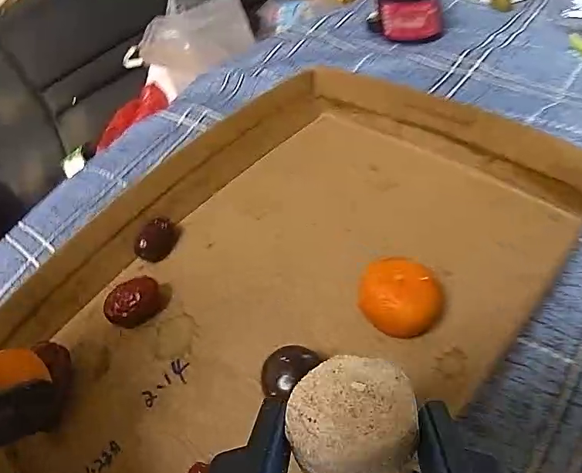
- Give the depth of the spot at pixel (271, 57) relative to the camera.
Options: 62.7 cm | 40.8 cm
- 40.8 cm
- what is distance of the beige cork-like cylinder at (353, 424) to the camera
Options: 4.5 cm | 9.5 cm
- 9.5 cm
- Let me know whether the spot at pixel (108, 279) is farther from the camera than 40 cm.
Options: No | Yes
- No
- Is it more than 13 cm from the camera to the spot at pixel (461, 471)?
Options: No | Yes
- No
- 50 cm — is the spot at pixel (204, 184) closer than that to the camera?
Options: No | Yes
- Yes
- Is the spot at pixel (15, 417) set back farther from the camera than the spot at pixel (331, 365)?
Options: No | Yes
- Yes
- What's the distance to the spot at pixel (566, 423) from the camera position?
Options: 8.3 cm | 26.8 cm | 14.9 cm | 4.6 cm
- 14.9 cm
